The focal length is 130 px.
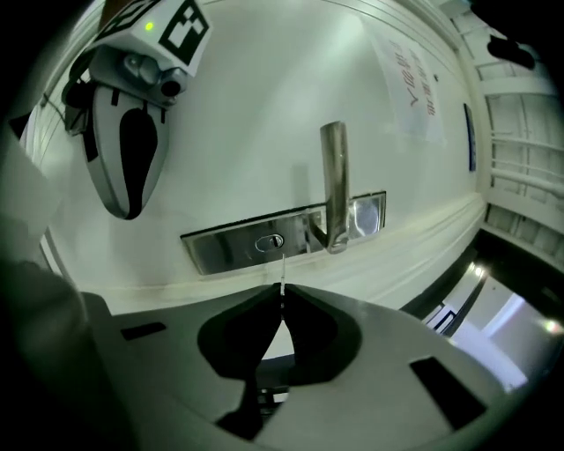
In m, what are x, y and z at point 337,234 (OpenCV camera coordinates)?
(0.060, 0.013, 0.142)

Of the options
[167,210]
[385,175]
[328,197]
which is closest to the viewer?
[328,197]

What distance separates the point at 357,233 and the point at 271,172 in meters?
0.168

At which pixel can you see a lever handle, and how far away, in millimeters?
(332,175), 117 millimeters

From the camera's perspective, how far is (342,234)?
0.143m

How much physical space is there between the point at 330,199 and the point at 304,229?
67mm

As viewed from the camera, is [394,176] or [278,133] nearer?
[278,133]

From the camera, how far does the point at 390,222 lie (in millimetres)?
219

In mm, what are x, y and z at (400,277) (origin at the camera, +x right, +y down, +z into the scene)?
(237, 109, 206)

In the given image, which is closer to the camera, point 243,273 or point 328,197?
point 328,197

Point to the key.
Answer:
[283,275]

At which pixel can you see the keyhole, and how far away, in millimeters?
(269, 243), 184 millimeters

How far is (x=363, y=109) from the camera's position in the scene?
145 millimetres

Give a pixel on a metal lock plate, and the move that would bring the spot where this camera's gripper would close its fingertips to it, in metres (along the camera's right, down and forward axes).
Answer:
(231, 248), offset (-0.066, -0.016, 0.073)

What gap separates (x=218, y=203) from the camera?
0.544 feet

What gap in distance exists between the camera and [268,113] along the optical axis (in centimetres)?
13.7

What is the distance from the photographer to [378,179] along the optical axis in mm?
187

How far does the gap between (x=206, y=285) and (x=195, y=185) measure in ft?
0.508

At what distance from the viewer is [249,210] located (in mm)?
176

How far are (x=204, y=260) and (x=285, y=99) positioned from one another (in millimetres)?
248

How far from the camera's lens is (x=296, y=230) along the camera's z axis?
0.603 ft
